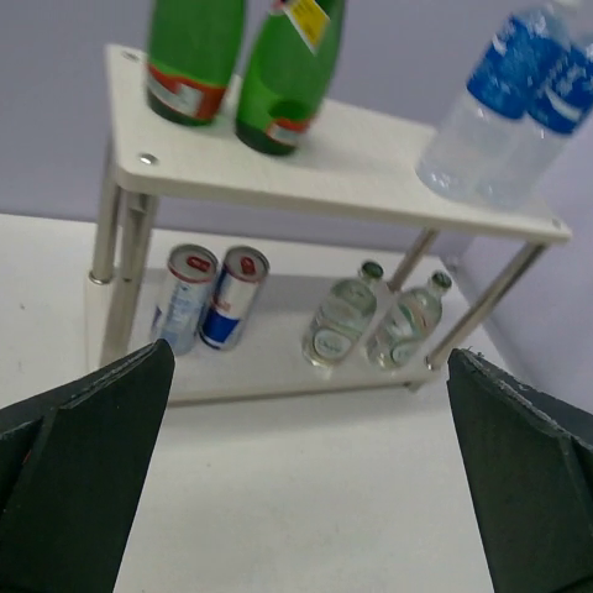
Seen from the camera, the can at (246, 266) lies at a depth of 53.3 centimetres.
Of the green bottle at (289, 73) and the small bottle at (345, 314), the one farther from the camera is the small bottle.
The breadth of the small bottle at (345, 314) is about 6.3 centimetres.
